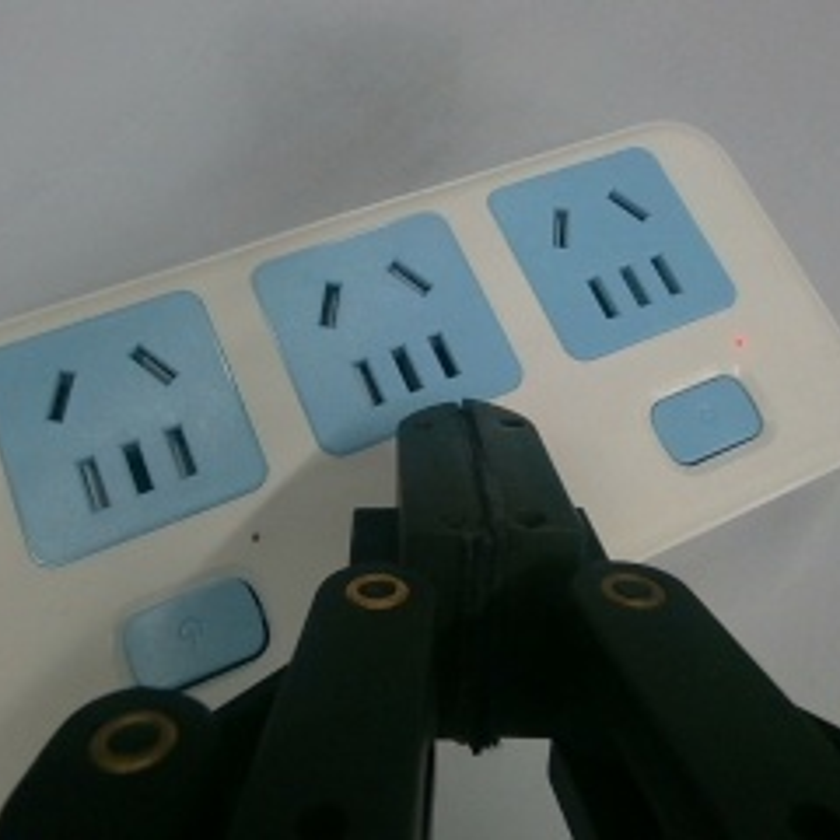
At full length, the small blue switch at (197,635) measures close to 1.8 cm.
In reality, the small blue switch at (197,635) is 1.1 cm wide.
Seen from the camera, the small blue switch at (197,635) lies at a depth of 10.2 cm.
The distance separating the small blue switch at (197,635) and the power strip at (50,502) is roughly 2.8 cm.
